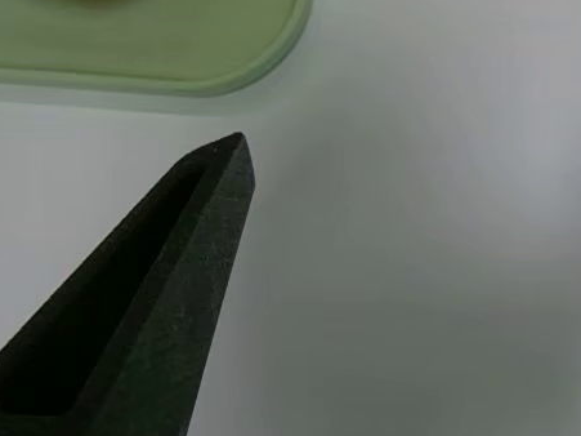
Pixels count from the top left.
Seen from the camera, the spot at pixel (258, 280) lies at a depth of 25.5 cm.
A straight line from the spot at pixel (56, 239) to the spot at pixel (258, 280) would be 6.5 cm long.
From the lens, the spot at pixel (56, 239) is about 27.6 cm away.
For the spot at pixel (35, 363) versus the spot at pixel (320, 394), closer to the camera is the spot at pixel (35, 363).
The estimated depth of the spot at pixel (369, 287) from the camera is 24.4 cm.
